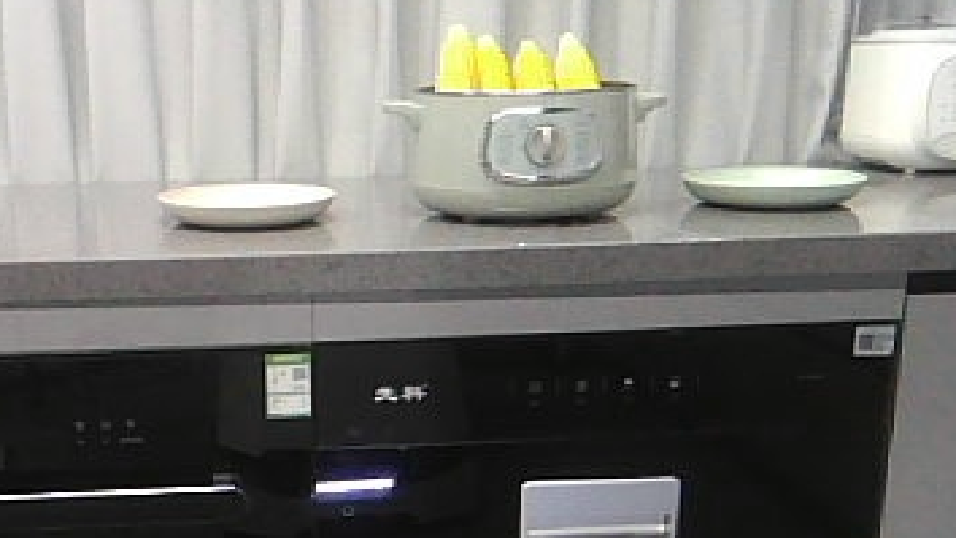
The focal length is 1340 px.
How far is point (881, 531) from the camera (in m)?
1.386
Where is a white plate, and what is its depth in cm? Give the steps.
Pixel: (214, 201)
Edges: (163, 204), (328, 204)
Span in the image = 328 - 163 = 165 px
Real span ≈ 17.2 cm
Distance = focal length · real span / span in the image = 1340 · 17.2 / 165 = 139.7 cm
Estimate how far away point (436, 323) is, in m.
1.287
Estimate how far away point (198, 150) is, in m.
1.829
